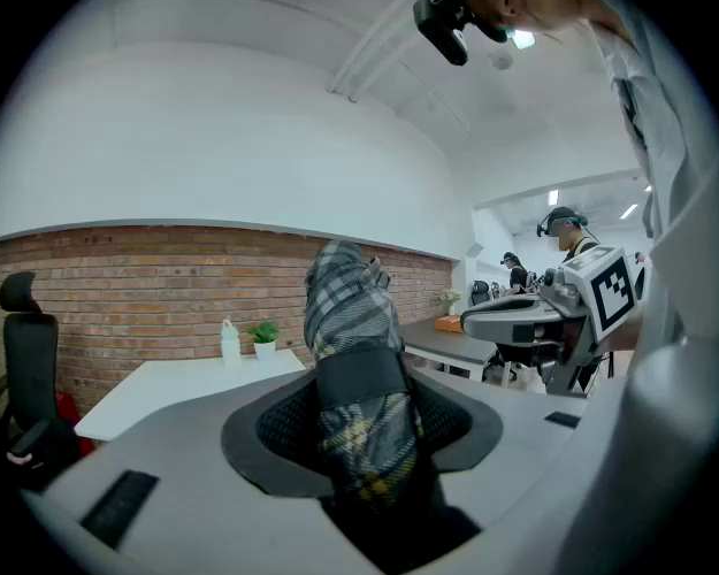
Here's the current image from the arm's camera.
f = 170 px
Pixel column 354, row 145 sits 44.2 inches from the camera.
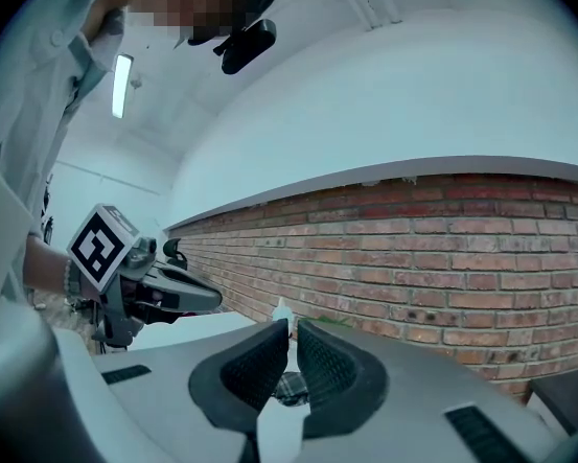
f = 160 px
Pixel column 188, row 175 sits 85.4 inches from the camera.
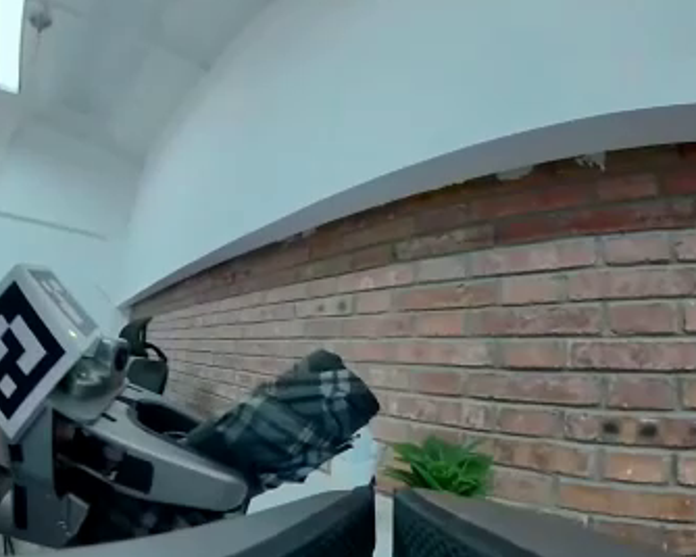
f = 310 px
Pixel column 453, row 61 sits 23.2 inches from the camera.
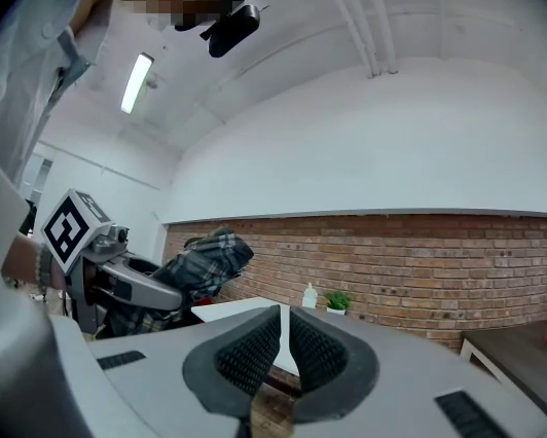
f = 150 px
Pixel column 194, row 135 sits 112.8 inches from the camera.
